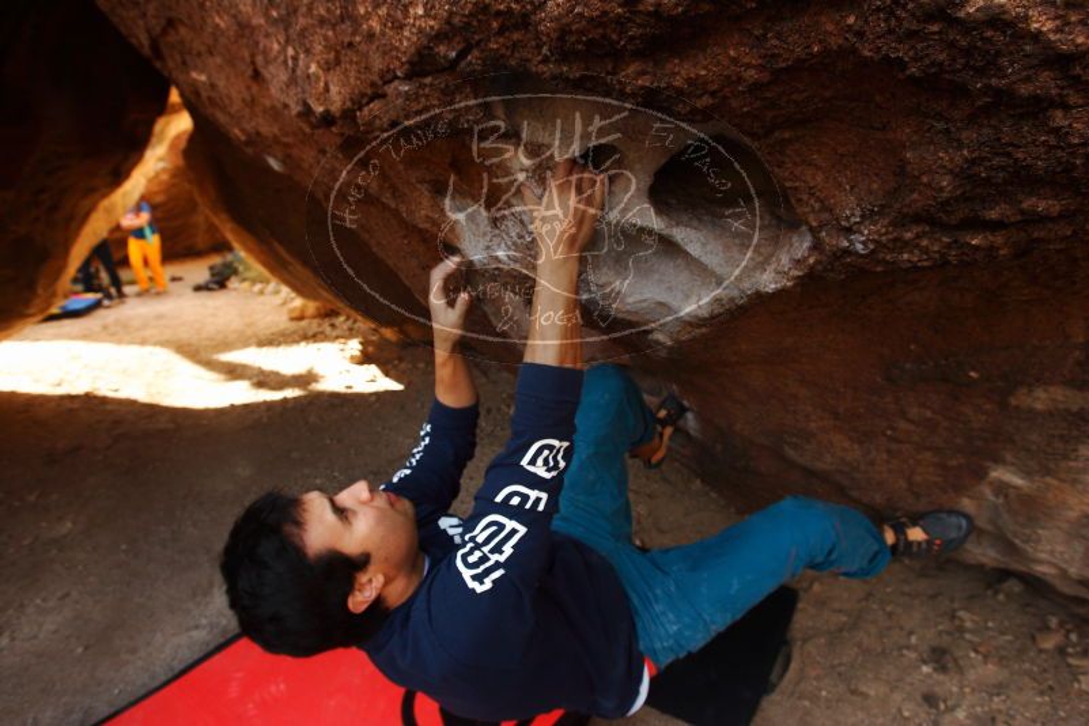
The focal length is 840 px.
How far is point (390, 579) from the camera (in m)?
1.455
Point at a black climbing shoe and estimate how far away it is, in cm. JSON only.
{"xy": [934, 530], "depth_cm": 193.6}
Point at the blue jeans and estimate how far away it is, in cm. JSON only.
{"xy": [702, 566], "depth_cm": 175.3}
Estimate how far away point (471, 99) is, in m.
1.399
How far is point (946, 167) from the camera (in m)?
1.207
